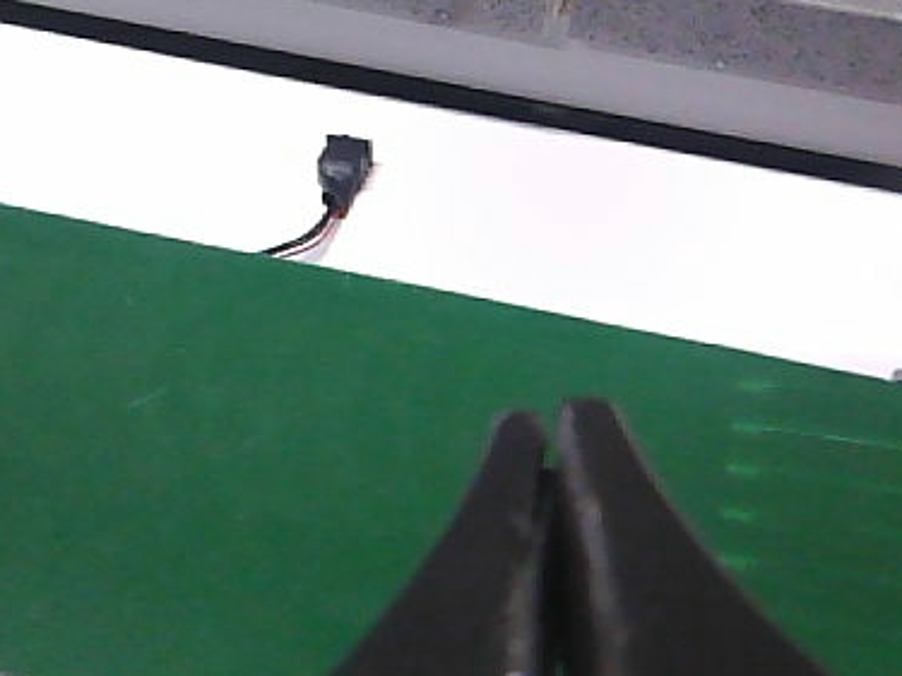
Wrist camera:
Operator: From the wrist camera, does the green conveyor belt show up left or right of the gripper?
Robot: left
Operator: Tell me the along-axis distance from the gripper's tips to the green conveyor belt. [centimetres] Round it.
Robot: 18 cm
